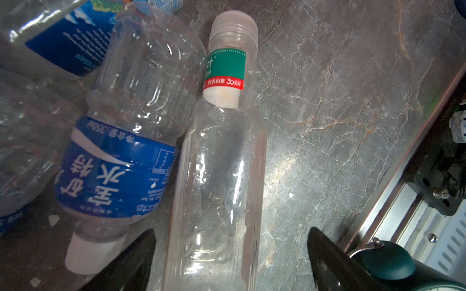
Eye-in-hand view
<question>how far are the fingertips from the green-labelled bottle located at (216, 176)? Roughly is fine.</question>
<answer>0.03 meters.</answer>
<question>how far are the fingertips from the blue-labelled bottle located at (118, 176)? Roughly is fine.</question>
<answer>0.07 meters.</answer>
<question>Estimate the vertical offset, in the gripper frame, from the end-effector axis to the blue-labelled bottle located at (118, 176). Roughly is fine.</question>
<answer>0.03 meters up.</answer>
